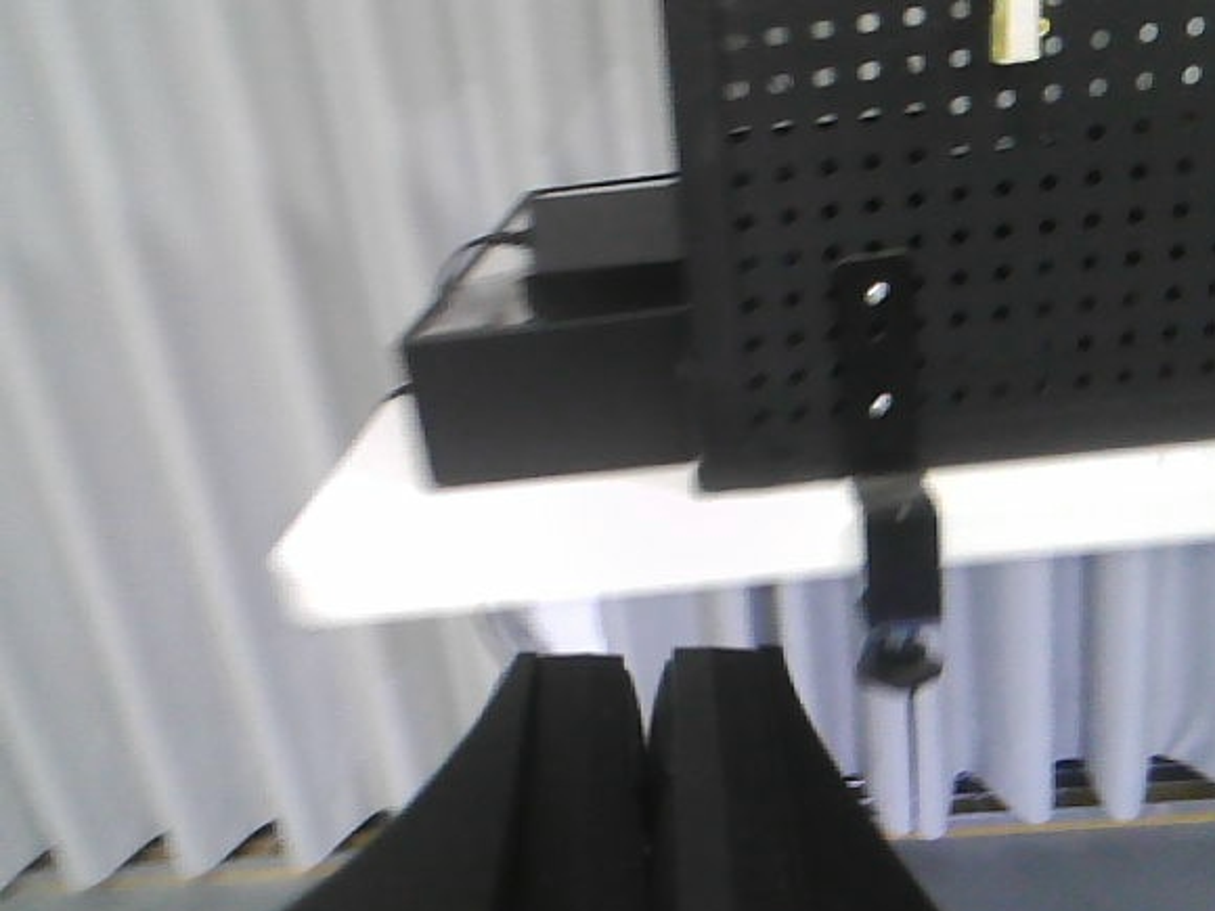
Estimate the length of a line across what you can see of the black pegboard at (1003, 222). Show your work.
Actual size ≈ 14.9 cm
Opposite edges: (1003, 68), (1003, 455)
Size in pixels = 455 - 68 = 387 px
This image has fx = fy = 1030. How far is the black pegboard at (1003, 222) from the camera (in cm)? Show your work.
Distance = focal length × actual size / size in pixels = 1030 × 14.9 / 387 = 39.7 cm
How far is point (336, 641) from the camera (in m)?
1.29
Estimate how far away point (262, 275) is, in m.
1.13
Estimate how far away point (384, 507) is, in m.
0.47
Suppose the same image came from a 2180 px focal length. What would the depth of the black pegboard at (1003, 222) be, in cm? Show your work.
Distance = focal length × actual size / size in pixels = 2180 × 14.9 / 387 = 83.9 cm
